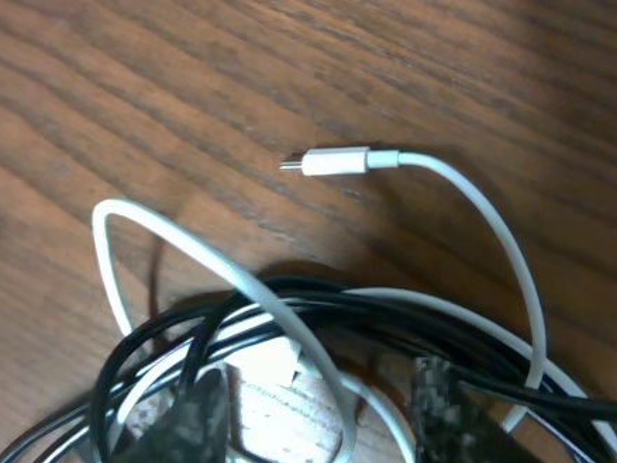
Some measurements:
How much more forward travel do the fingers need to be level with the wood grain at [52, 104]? 7.7 centimeters
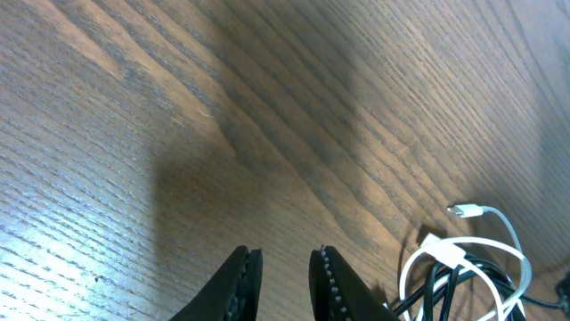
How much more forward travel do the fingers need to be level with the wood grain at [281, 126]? 7.6 centimeters
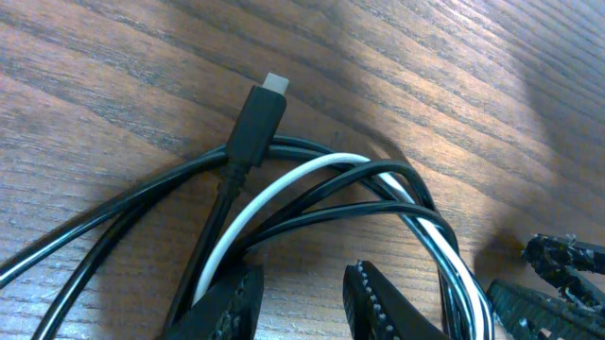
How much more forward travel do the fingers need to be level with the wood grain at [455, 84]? 6.6 centimeters
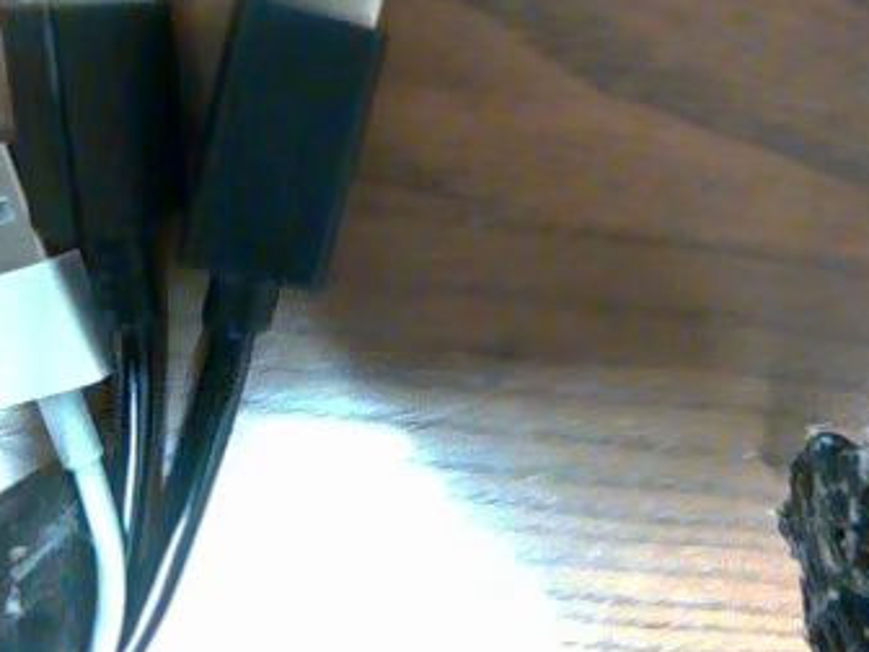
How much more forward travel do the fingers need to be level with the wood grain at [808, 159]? 1.9 centimeters
